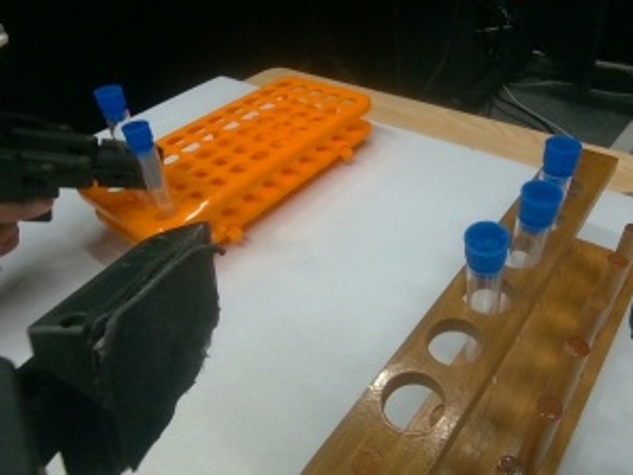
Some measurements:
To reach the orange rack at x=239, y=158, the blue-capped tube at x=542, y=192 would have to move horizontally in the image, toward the left.
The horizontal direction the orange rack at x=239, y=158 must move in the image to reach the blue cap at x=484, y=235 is right.
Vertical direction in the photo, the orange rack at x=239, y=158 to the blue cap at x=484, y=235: down.
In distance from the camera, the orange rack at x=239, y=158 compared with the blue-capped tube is farther.
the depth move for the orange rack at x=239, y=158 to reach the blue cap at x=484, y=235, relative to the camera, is closer
